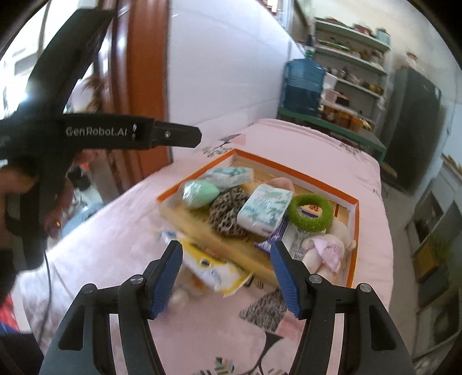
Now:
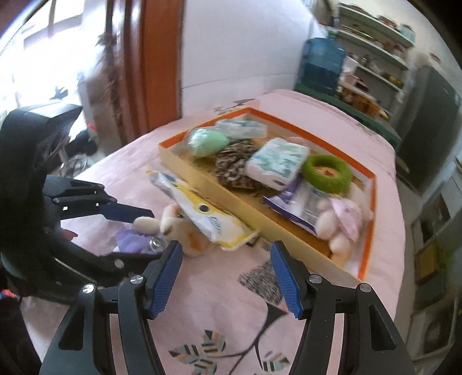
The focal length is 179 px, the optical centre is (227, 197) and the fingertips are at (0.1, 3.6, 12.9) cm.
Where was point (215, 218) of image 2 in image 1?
[215, 270]
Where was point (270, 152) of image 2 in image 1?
[258, 202]
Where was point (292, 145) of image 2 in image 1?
[277, 191]
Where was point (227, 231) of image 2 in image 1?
[226, 279]
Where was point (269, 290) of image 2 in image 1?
[266, 321]
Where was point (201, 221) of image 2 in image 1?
[204, 276]
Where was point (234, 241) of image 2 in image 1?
[232, 286]
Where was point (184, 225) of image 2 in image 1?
[188, 273]
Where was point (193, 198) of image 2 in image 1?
[195, 254]
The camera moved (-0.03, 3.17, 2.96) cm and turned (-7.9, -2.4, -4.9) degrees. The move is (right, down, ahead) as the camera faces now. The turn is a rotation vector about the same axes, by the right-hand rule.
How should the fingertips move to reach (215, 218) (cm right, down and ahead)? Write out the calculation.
In image 1: (215, 270)
Lens distortion: too large to triangulate
Estimated depth ~ 13.9 cm
Right of the camera = (x - centre x) * depth / focal length = (215 - 227) * 13.9 / 179 = -0.9 cm
Down from the camera = (y - centre y) * depth / focal length = (218 - 197) * 13.9 / 179 = 1.6 cm
From the fingertips = (right, down, depth) - fingertips = (-0.9, 1.6, 13.9) - (0.1, 3.6, 12.9) = (-1.0, -2.0, 1.0) cm
Between the fingers? maybe
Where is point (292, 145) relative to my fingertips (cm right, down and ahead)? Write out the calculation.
In image 1: (277, 191)
Lens distortion: too large to triangulate
Estimated depth ~ 21.5 cm
Right of the camera ~ 8.4 cm
Down from the camera ~ -6.7 cm
From the fingertips = (right, down, depth) - fingertips = (8.4, -6.7, 21.5) - (0.1, 3.6, 12.9) = (8.3, -10.3, 8.6) cm
Between the fingers? no
